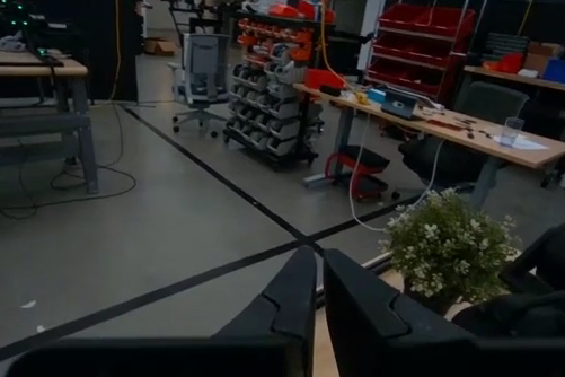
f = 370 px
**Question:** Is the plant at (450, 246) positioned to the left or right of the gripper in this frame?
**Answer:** Right.

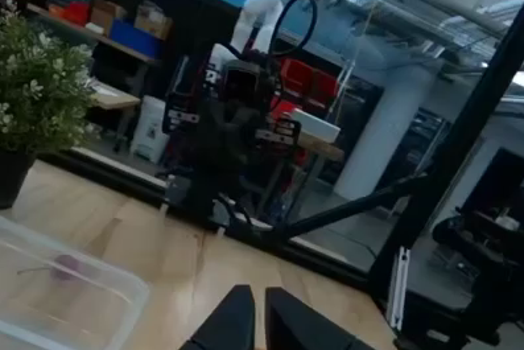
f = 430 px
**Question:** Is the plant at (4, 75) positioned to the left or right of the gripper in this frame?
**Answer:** Left.

